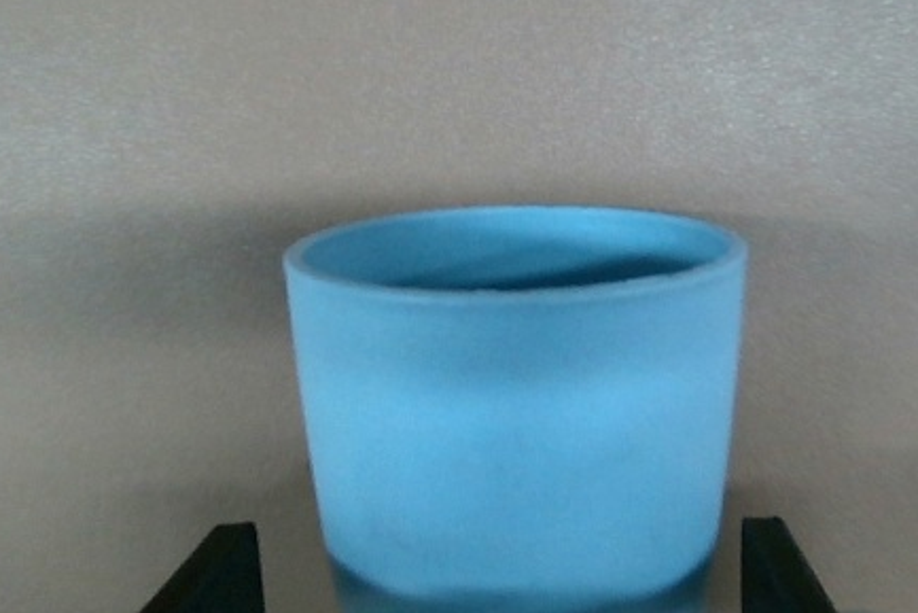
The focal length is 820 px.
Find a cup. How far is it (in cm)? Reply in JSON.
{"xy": [518, 372], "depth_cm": 11.8}
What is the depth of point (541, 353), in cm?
11.8
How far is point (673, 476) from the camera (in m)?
0.134
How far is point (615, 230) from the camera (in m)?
0.169
